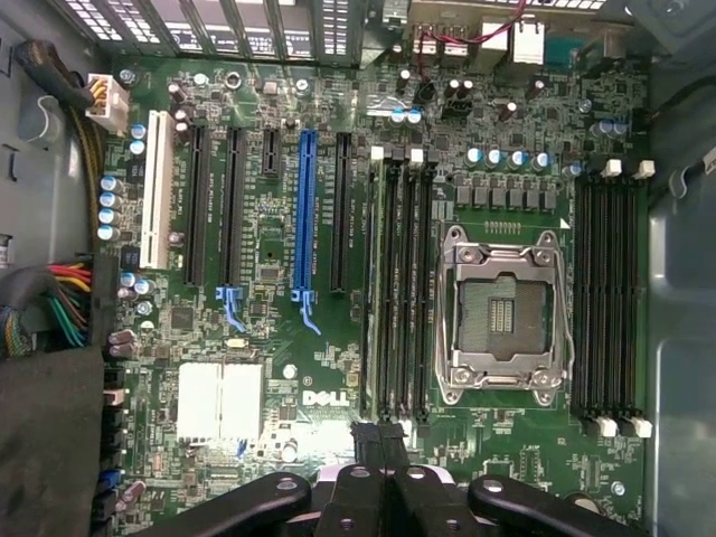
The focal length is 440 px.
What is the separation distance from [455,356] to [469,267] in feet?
0.17

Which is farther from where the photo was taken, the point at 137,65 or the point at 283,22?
the point at 137,65

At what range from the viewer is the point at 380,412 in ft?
0.82

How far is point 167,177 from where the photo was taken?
0.24 metres

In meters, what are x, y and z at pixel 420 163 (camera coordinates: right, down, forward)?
(0.035, -0.061, 0.243)

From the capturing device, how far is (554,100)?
26.8 cm

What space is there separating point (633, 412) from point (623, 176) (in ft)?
0.45

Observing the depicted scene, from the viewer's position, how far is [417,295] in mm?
256

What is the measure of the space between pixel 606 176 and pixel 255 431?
246mm

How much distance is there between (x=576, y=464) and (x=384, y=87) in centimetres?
25.2

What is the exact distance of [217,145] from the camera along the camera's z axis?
255mm

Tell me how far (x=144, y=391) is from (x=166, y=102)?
0.545 ft

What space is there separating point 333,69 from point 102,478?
26.4 centimetres

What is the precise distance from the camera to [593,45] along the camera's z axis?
0.26 metres

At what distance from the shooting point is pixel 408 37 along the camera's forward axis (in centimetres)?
25.6

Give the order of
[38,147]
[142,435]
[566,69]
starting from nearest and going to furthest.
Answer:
[38,147] < [142,435] < [566,69]

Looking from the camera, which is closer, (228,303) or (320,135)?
(228,303)

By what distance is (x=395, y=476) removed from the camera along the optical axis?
0.10 meters

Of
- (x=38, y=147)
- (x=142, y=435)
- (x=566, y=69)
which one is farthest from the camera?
(x=566, y=69)

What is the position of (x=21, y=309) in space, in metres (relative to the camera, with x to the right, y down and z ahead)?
(-0.139, 0.015, 0.181)

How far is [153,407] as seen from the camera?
0.25 m

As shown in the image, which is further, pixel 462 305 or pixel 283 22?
pixel 462 305

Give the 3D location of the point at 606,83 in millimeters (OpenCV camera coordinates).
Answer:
(155, -118, 270)
